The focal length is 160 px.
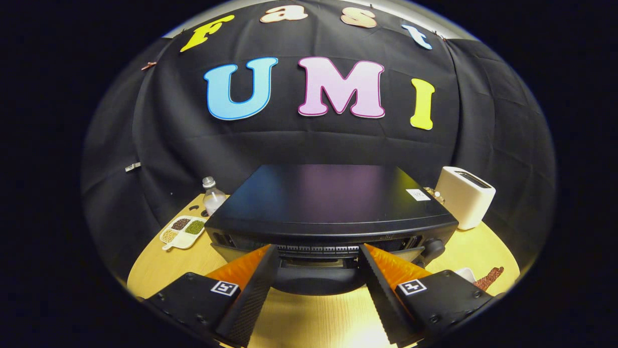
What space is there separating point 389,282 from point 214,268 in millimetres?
346

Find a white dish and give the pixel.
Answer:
(466, 273)

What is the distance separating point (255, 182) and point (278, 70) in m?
0.57

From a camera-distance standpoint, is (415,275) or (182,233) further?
(182,233)

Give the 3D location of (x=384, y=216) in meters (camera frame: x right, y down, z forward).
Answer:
(0.083, 0.052, 0.161)

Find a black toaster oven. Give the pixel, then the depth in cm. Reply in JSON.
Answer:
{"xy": [322, 201], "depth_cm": 19.8}

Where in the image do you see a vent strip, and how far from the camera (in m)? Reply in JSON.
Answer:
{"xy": [318, 248], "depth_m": 0.141}

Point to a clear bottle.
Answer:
[212,193]

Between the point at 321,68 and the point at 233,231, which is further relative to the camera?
the point at 321,68

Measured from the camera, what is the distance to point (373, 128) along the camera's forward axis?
63.4cm

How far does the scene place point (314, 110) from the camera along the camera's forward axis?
60.4cm

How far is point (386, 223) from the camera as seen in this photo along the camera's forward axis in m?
0.15

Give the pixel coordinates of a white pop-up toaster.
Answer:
[466, 196]

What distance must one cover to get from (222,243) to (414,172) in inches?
33.81

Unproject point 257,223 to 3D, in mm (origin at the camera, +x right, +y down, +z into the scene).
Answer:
(-54, 58, 156)

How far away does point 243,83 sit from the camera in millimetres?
530

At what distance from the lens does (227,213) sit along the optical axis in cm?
17.1

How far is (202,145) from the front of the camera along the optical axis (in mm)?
576

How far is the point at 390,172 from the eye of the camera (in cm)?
28.6

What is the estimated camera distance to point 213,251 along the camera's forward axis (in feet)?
0.99

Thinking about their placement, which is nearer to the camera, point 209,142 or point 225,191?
point 209,142

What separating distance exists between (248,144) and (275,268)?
590 mm

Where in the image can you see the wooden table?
(313, 322)
